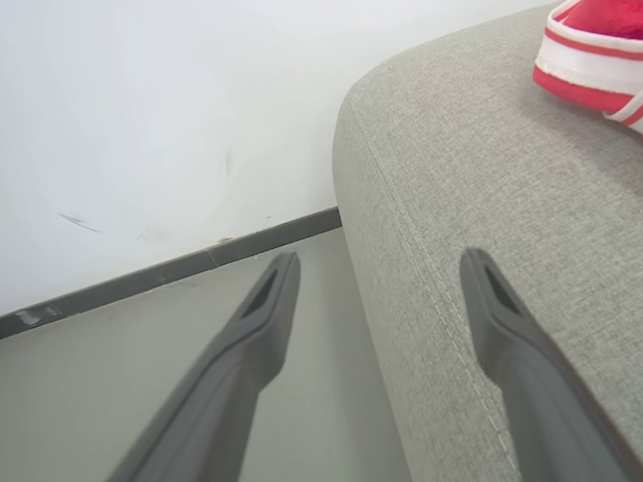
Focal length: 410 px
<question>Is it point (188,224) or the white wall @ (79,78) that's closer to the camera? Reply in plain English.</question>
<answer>The white wall @ (79,78).</answer>
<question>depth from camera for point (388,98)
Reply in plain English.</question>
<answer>I'd estimate 31.0 cm.</answer>
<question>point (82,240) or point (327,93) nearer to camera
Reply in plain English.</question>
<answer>Point (327,93).</answer>
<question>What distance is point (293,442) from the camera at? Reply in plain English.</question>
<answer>The camera is 49.8 cm from point (293,442).</answer>
